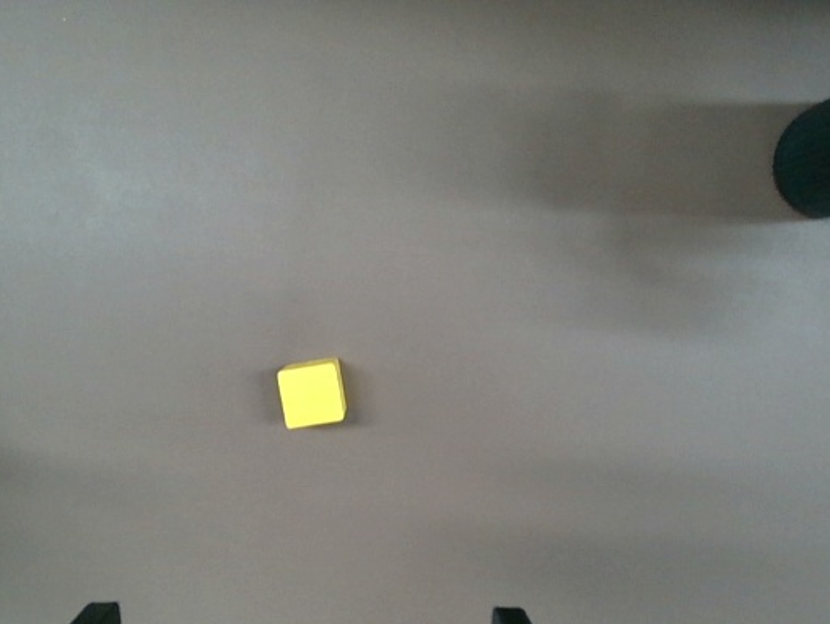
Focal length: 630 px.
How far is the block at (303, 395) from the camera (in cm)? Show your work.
True size ~ 5.6 cm
Edge pixels: (280, 399), (346, 389)
Size in pixels = sqrt((346 - 280)**2 + (399 - 389)**2) = 67 px
Distance = focal length * true size / size in pixels = 630 * 5.6 / 67 = 52.7 cm
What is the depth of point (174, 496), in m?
0.597
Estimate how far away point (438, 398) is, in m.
0.573
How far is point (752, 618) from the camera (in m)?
0.593
